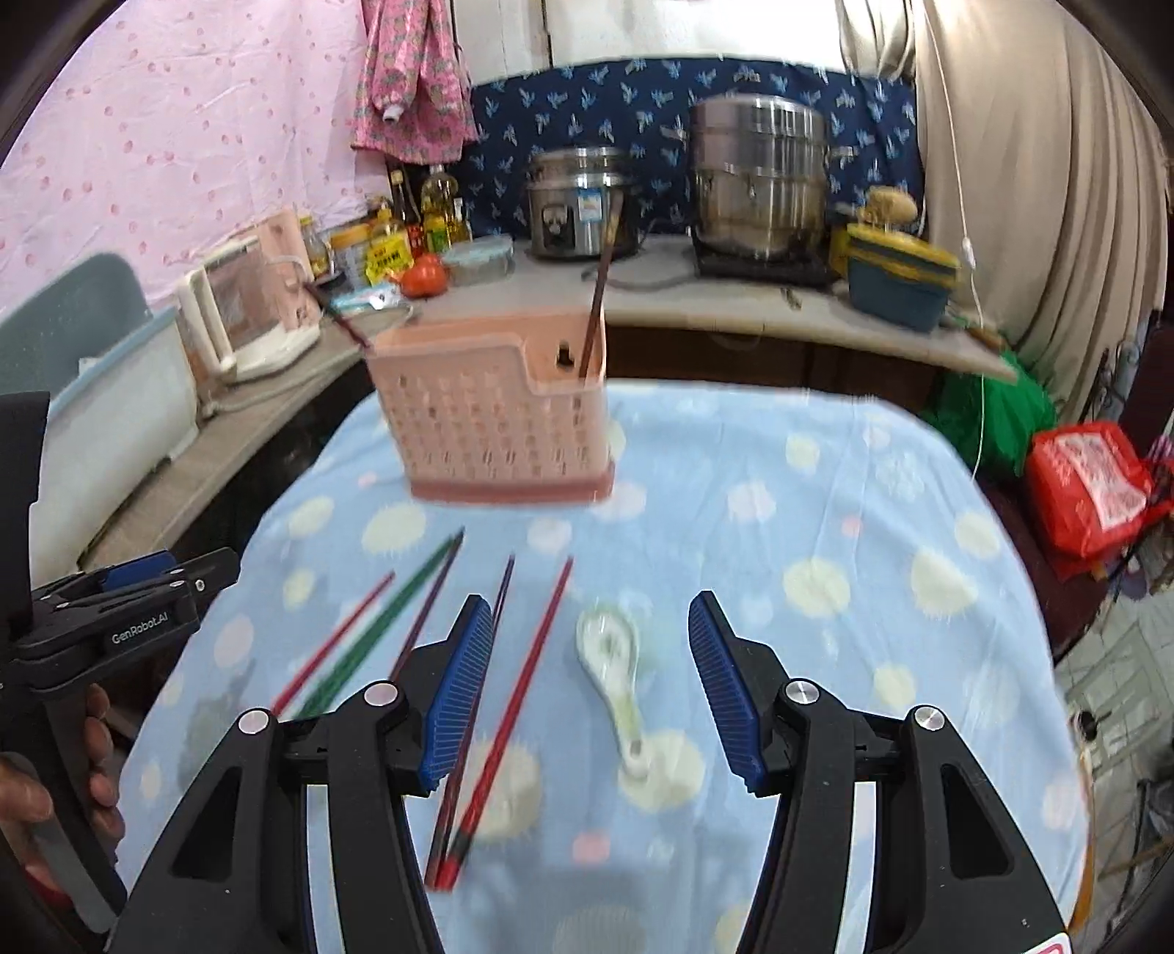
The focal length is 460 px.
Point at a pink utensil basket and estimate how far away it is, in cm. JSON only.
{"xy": [491, 422], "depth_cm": 33.0}
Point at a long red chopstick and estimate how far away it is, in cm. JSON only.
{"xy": [470, 820], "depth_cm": 19.0}
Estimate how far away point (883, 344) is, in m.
0.56
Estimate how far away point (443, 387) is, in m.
0.32
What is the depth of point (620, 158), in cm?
75.8
